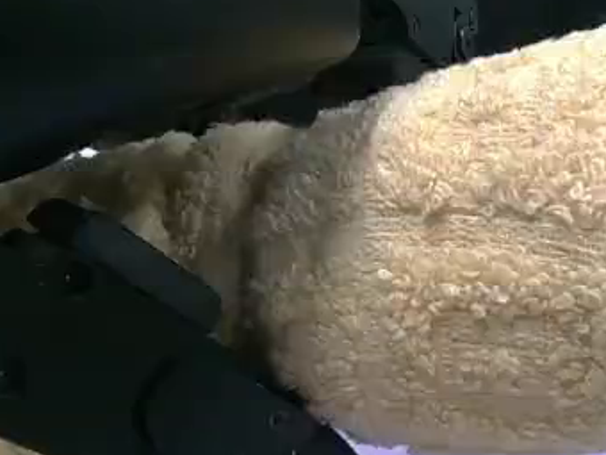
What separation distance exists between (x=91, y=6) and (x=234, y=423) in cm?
6.0

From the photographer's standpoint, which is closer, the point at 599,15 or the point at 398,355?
the point at 398,355

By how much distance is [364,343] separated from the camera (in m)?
0.095

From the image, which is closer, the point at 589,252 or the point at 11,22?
the point at 11,22

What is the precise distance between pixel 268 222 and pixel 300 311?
0.015 meters

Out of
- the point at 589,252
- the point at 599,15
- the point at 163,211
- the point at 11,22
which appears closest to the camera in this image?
the point at 11,22

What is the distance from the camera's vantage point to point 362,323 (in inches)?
3.73

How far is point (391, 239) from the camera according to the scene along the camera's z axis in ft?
0.310

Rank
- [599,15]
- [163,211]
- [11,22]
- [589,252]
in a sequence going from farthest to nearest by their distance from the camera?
[599,15]
[163,211]
[589,252]
[11,22]

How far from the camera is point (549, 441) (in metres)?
0.094

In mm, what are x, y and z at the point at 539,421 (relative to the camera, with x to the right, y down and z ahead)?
(32, 26, 92)

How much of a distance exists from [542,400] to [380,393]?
2.2 centimetres

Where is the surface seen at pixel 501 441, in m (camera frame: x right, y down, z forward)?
(0.028, 0.030, 0.096)

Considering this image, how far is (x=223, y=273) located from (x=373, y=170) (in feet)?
0.096

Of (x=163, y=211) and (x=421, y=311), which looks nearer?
(x=421, y=311)

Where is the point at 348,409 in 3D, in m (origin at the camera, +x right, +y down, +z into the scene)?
(0.007, 0.026, 0.101)

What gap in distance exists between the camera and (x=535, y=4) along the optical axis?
71.3 cm

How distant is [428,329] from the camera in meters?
0.091

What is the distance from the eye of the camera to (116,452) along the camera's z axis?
92 millimetres

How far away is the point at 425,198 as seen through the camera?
3.65 inches

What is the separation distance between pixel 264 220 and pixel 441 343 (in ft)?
0.107

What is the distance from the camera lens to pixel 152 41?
0.066 m

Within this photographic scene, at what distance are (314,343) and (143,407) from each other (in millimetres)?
24
